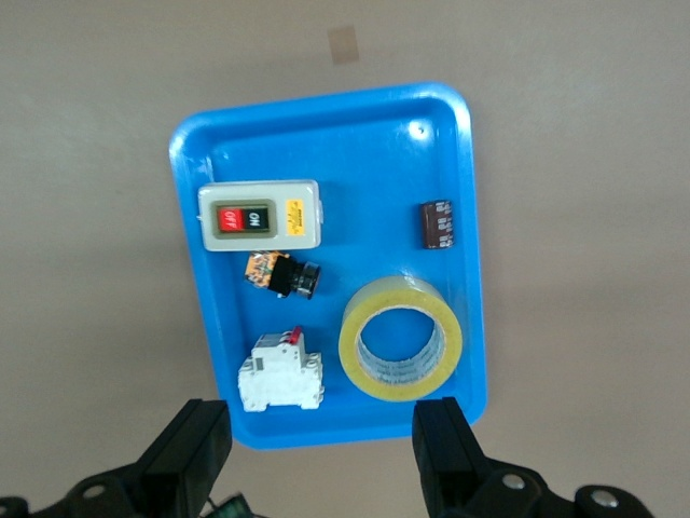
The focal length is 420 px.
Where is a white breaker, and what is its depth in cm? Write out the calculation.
Pixel: (280, 372)
Endpoints: (239, 371), (323, 367)
Apparent size = √((323 − 239)² + (371 − 367)²) = 84 px
True size ≈ 8.2 cm
Distance from the camera = focal length × true size ÷ apparent size = 420 × 8.2 ÷ 84 = 41.0 cm
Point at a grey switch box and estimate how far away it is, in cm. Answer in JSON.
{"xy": [259, 216], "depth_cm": 35.2}
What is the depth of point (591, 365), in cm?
43.3
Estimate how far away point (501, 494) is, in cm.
9.1
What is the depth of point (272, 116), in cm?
36.2
